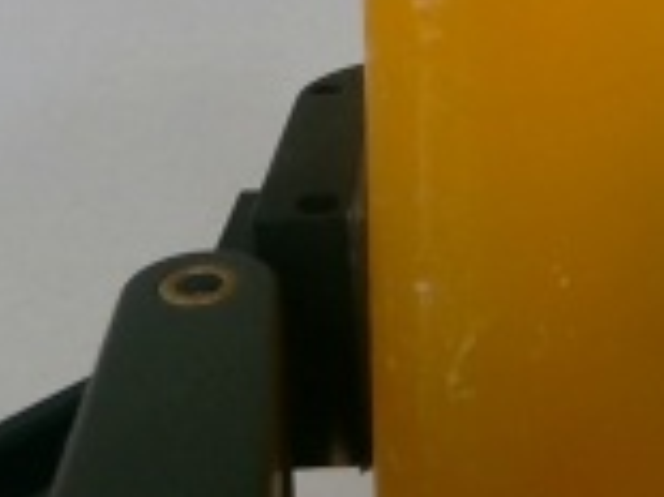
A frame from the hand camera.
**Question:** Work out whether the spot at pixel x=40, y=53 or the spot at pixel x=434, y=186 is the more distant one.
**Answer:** The spot at pixel x=40, y=53

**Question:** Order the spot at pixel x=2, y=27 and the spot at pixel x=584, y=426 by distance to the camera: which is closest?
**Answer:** The spot at pixel x=584, y=426

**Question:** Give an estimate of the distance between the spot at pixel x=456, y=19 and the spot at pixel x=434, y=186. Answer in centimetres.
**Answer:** Roughly 1.4 centimeters

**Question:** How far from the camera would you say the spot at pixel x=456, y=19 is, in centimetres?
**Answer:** Roughly 7.3 centimeters

